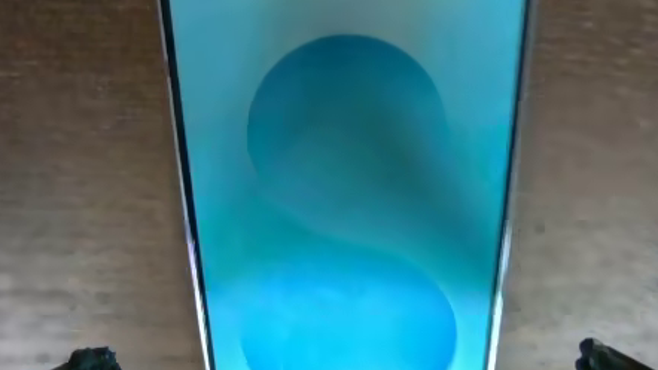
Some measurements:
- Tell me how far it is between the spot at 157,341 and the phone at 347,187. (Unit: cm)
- Around 6.8 cm.
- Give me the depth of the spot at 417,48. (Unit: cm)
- It's about 9.5 cm away.
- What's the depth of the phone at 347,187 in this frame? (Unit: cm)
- I'd estimate 10.4 cm.
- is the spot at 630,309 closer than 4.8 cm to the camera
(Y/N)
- N.
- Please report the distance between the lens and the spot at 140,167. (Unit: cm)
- About 11.3 cm.
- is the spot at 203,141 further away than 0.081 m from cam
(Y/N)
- Y.
